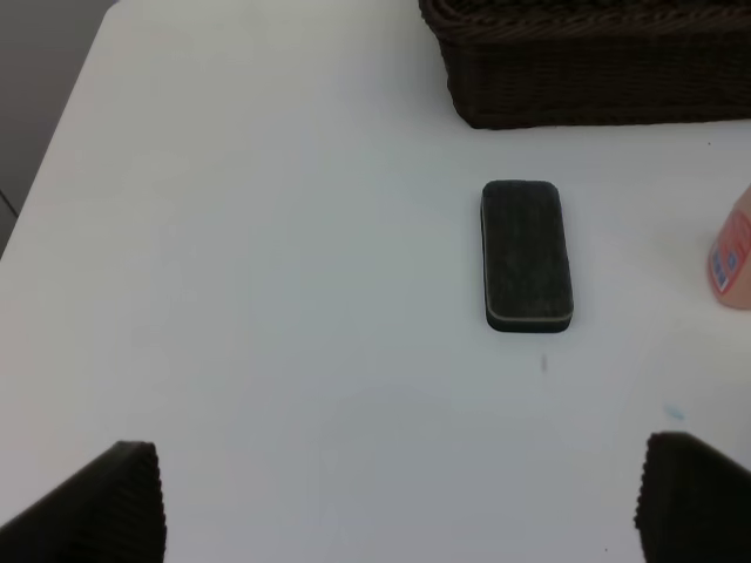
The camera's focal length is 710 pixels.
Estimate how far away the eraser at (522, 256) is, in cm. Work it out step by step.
Physical size ≈ 5.1 cm
Edges: (483, 258), (566, 254)
Size in the image = √((566 - 483)² + (258 - 254)²) = 83 px
Depth = focal length · physical size / size in the image = 710 · 5.1 / 83 = 43.6 cm
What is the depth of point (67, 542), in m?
0.089
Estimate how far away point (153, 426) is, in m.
0.398
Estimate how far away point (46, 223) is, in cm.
48.3
